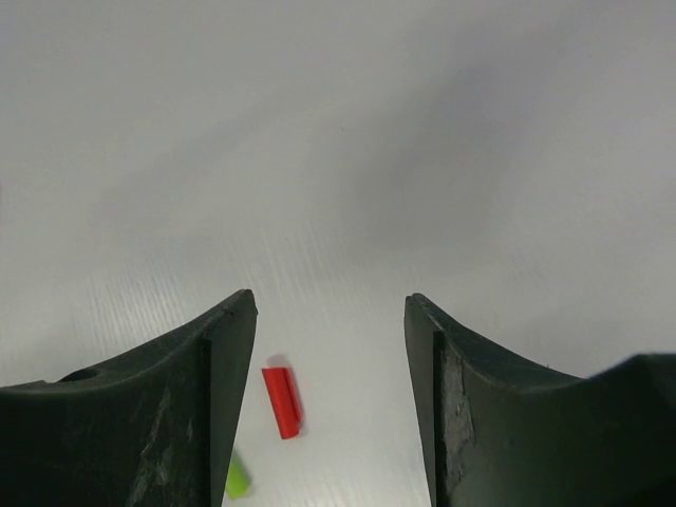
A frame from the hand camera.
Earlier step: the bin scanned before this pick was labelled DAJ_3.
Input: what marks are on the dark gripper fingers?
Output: pale scuffs and smudges
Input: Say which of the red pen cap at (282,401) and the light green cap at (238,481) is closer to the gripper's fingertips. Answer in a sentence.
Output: Looking at the red pen cap at (282,401) and the light green cap at (238,481), the one closer to the robot's fingers is the red pen cap.
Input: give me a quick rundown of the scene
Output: Wrist view looking down at a plain pale grey surface with soft shadows across it. Two dark gripper jaws come in from the bottom, spread apart. A small red cylinder-like piece lies between them, and a bright green piece is partly hidden by the left jaw.
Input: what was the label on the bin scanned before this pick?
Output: The bin was labelled DAJ_3.
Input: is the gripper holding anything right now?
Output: No, the jaws are open and nothing is held between them.
